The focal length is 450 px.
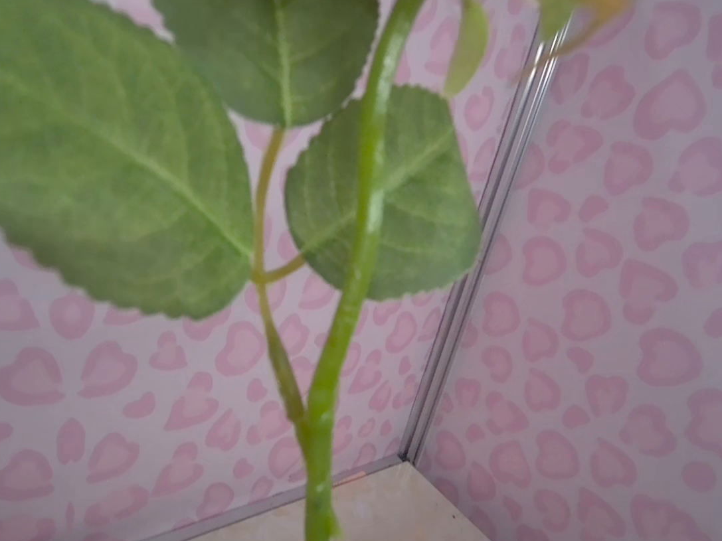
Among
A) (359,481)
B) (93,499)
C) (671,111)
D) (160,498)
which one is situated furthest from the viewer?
(359,481)

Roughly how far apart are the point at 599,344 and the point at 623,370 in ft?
0.140

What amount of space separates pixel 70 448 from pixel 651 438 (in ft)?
2.381

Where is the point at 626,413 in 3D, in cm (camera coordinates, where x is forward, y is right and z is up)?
(64.1, 36.1, -18.8)

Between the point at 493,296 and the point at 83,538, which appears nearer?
the point at 83,538

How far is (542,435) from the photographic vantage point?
0.718 m

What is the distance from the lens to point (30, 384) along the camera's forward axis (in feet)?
1.323

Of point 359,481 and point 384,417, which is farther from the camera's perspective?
point 384,417

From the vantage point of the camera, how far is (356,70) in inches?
3.48

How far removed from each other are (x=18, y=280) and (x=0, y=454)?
17.6 centimetres

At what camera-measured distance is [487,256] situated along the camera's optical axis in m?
0.791

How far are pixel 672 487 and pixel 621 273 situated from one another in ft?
0.878

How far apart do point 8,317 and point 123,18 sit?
0.437 metres

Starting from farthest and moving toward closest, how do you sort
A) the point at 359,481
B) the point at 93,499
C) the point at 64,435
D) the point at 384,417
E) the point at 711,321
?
the point at 384,417 → the point at 359,481 → the point at 711,321 → the point at 93,499 → the point at 64,435

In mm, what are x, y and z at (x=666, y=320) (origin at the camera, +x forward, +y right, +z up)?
(615, 387, -65)

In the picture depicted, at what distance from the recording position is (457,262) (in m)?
0.094

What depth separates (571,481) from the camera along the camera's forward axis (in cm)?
68.3

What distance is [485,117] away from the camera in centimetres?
70.7

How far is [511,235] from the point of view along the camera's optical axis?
765 mm

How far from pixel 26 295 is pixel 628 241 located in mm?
719

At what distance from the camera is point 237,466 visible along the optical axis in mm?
610

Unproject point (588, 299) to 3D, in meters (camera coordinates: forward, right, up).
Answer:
(0.680, 0.323, -0.044)

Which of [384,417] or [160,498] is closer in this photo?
[160,498]
